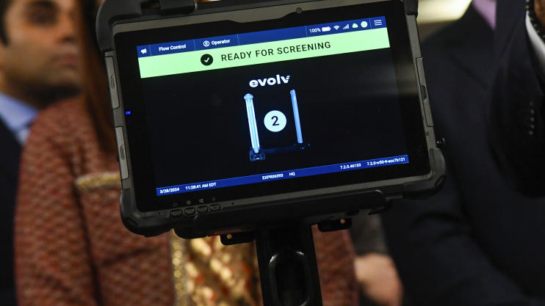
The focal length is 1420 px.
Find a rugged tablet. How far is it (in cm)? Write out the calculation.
Location: (267, 95)
Endpoints: (114, 110), (423, 78)
Span in the image = √((423 − 114)² + (110 − 78)²) = 311 px
True span ≈ 27.8 cm
Depth = focal length × true span ÷ span in the image = 1420 × 27.8 ÷ 311 = 126.9 cm
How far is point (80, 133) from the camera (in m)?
1.98
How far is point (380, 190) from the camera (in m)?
1.26
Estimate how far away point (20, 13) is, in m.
2.63
